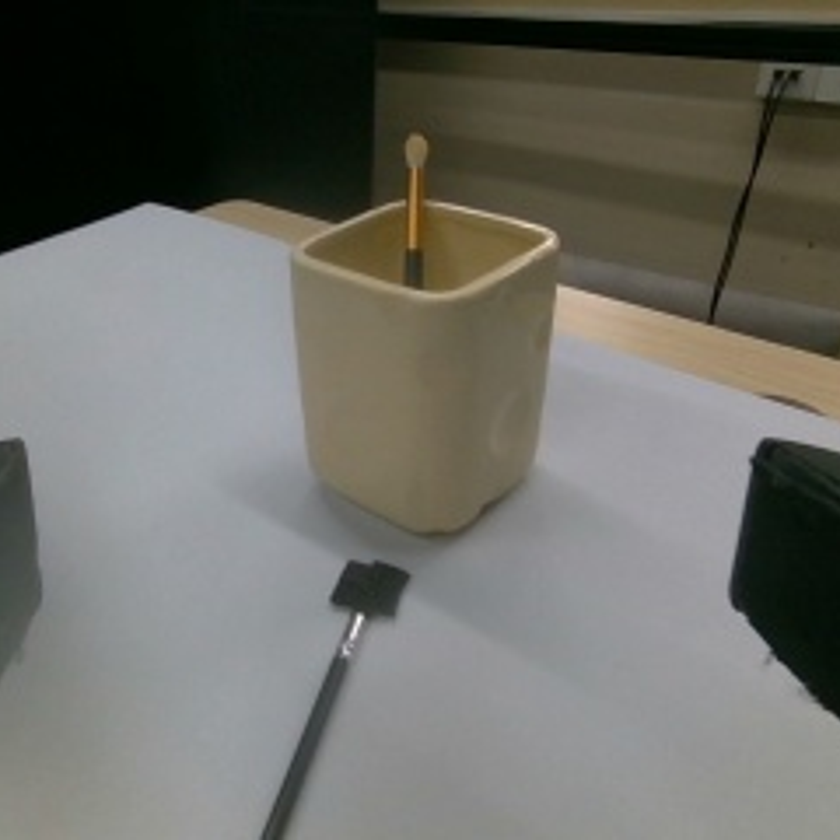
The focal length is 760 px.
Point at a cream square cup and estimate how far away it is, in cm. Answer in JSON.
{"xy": [425, 383], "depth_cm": 26.4}
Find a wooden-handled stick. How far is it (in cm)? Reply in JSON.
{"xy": [414, 208], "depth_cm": 32.0}
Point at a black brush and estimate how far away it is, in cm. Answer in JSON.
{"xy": [327, 691], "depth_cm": 25.1}
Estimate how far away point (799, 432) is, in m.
0.352
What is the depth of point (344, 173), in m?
1.391
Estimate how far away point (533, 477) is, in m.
0.339
